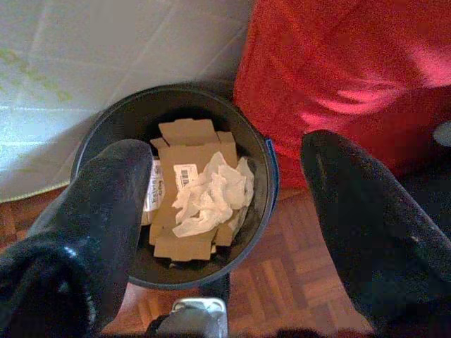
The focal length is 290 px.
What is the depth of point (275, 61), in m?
0.255
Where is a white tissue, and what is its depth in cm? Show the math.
Location: (221, 190)
Edges: (177, 237), (247, 163)
Size in pixels = √((247 − 177)² + (237 − 163)²) = 102 px
Physical size ≈ 17.9 cm
Depth = focal length × physical size / size in pixels = 290 × 17.9 / 102 = 50.9 cm
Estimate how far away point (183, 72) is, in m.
0.425
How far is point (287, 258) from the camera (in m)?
0.702
